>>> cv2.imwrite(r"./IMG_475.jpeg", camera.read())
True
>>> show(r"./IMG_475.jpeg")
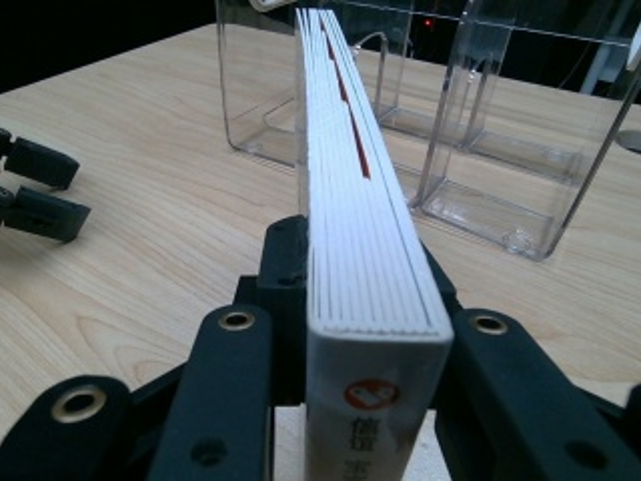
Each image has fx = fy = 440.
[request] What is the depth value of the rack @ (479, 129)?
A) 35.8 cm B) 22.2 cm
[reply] A) 35.8 cm
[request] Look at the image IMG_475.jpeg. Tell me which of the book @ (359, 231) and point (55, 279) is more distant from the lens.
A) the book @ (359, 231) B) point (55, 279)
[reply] B) point (55, 279)
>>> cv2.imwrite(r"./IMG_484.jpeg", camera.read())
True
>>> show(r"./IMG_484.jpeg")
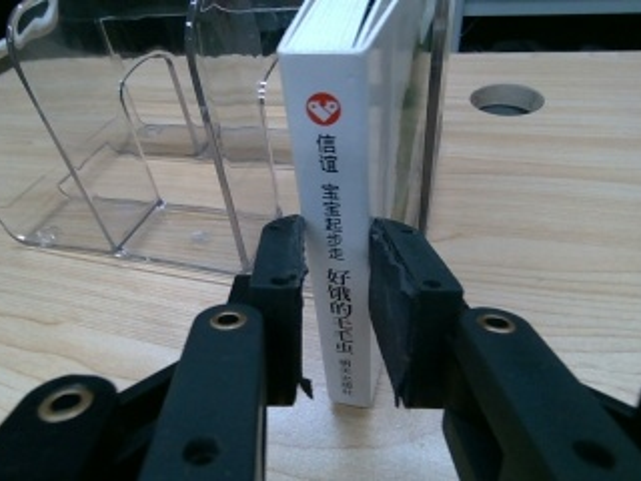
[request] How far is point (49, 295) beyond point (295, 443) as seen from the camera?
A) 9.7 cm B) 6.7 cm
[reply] B) 6.7 cm
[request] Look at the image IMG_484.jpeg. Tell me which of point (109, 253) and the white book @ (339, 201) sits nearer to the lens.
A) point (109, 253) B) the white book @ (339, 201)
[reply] B) the white book @ (339, 201)
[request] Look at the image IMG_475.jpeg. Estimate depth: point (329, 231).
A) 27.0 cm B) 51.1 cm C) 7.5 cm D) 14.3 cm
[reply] C) 7.5 cm
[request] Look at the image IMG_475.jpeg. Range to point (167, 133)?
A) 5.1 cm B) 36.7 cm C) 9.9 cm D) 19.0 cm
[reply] B) 36.7 cm
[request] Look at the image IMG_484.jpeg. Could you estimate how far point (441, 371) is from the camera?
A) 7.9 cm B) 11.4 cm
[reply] A) 7.9 cm
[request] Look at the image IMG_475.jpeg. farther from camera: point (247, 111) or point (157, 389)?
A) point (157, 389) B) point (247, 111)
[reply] B) point (247, 111)
